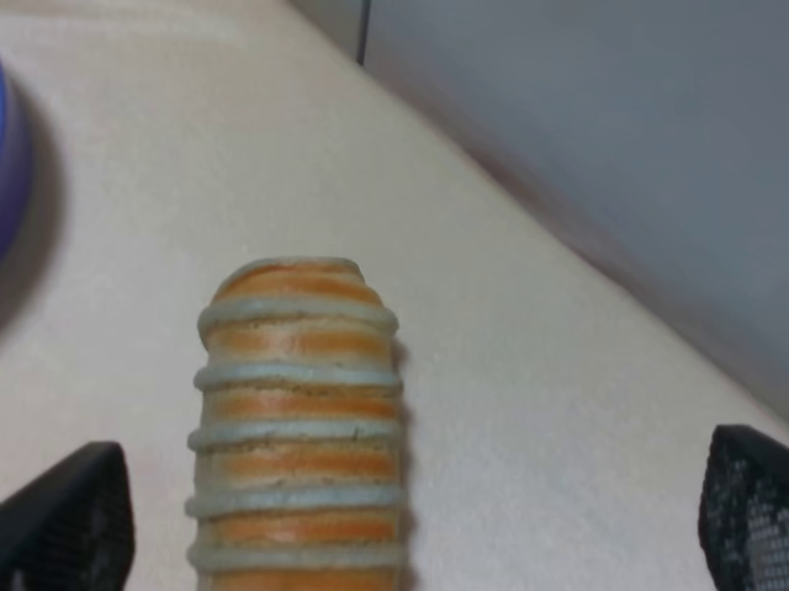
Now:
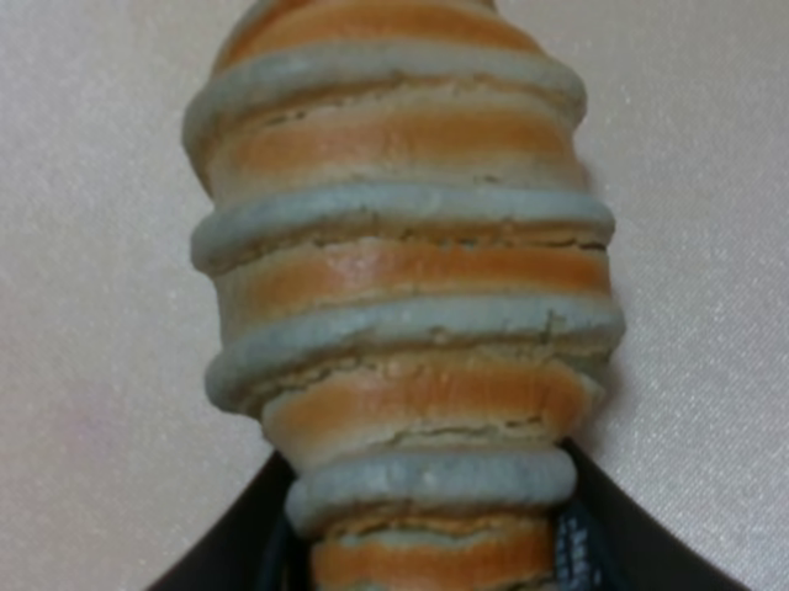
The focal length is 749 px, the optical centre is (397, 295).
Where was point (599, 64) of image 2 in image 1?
[419, 288]
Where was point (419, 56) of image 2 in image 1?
[311, 307]
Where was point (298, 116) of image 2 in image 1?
[255, 327]
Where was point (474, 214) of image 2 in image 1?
[329, 381]
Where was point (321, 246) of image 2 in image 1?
[257, 390]
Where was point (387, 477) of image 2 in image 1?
[282, 496]
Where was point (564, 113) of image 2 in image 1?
[382, 331]
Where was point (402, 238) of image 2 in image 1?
[293, 390]
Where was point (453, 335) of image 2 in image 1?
[310, 437]
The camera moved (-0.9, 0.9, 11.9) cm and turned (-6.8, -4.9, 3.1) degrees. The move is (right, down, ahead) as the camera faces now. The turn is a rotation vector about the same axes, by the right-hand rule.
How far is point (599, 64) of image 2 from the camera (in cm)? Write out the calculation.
Match in image 1: (419, 288)
Lens distortion: small
Corrected for the turn = (419, 288) rotated by (6.8, 4.9, -3.1) degrees = (481, 195)
Shift in y = 195 - 64 = 131 px
Pixels from centre = 195 - 295 = -100 px
Depth = (focal length * move down - pixels from centre * move ahead) / shift = (749 * 0.9 - (-100) * 11.9) / 131 = (674.1 - (-1190)) / 131 = 1864.1 / 131 = 14.2 cm
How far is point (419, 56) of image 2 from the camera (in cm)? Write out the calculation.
Match in image 1: (311, 307)
Lens distortion: small
Corrected for the turn = (311, 307) rotated by (6.8, 4.9, -3.1) degrees = (374, 221)
Shift in y = 221 - 56 = 165 px
Pixels from centre = 221 - 295 = -74 px
Depth = (focal length * move down - pixels from centre * move ahead) / shift = (749 * 0.9 - (-74) * 11.9) / 165 = (674.1 - (-880.6)) / 165 = 1554.7 / 165 = 9.4 cm
